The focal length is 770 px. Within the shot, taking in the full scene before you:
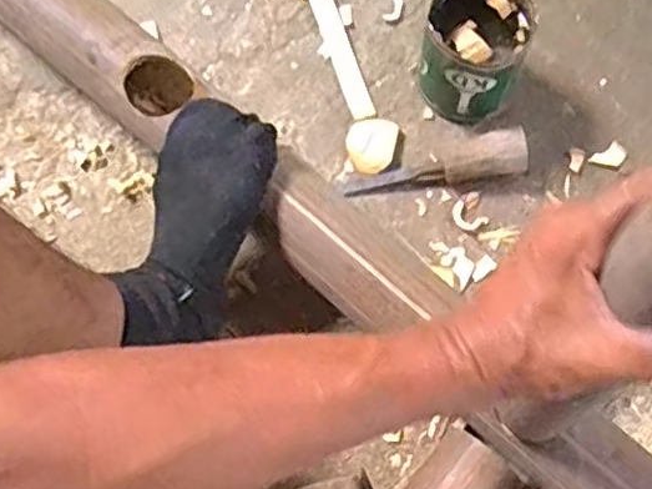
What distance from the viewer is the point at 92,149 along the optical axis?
783mm

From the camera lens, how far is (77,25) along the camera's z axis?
0.700 meters

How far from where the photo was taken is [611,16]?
0.790m

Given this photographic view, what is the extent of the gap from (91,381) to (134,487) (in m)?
0.046

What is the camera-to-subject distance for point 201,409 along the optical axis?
324 mm

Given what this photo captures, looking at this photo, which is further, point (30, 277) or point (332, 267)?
point (332, 267)

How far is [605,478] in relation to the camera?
54.9 cm

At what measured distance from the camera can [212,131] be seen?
0.632m

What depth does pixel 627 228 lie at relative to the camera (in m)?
0.318

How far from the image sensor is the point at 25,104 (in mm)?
802

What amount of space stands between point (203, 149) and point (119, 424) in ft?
1.142

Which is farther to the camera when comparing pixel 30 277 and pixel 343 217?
pixel 343 217

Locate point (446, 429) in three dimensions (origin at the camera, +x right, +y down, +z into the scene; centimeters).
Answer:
(10.5, 16.0, 65.3)

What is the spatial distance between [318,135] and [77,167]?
23.0 centimetres

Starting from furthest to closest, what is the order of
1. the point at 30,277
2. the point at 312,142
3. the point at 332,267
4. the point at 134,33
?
the point at 312,142, the point at 134,33, the point at 332,267, the point at 30,277

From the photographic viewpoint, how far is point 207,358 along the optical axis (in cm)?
34.7

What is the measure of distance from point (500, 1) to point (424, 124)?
0.135 metres

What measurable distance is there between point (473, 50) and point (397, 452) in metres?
0.366

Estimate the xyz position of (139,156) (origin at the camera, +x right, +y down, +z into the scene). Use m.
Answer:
(-0.177, -0.084, 0.779)

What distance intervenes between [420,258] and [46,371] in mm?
453

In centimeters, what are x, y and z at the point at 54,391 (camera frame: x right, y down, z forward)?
(-10.5, 5.8, 31.7)

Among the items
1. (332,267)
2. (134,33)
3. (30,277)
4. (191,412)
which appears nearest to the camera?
(191,412)

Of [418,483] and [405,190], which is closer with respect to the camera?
[418,483]
